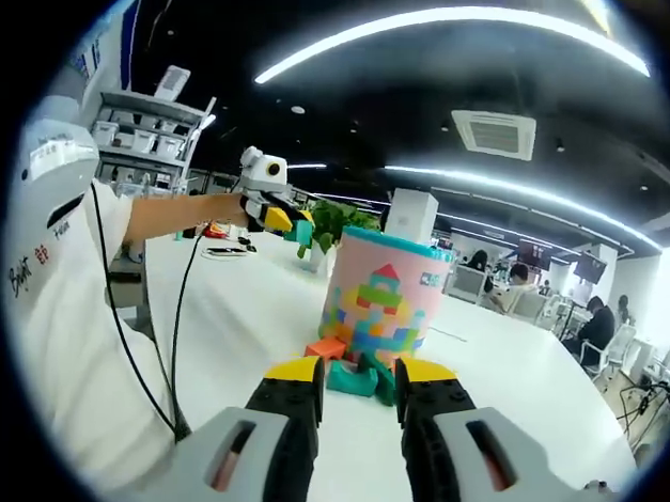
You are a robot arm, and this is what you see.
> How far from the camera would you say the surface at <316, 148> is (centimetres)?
463.1
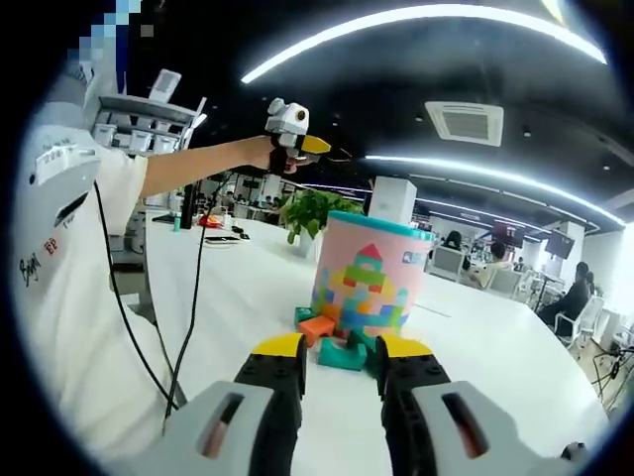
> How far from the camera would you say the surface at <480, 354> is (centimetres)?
29.3
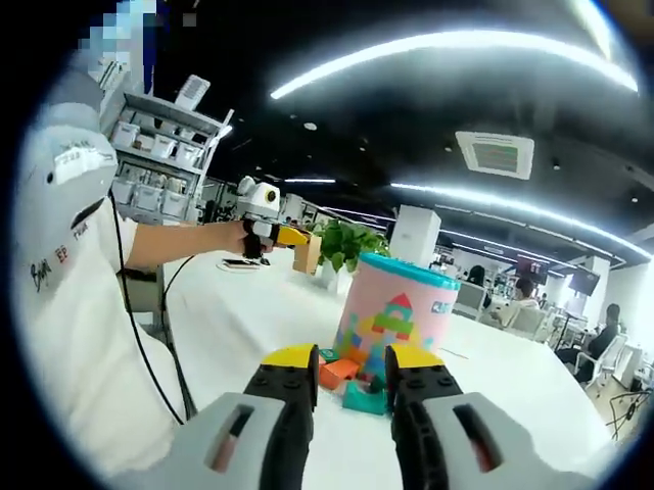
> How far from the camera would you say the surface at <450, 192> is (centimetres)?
382.3
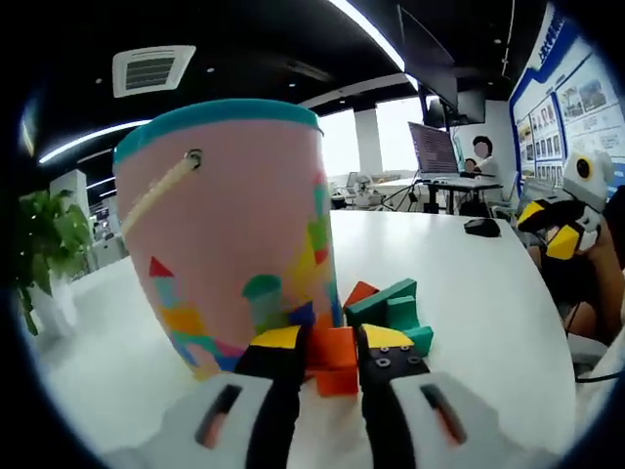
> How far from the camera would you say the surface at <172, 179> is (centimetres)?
7.4
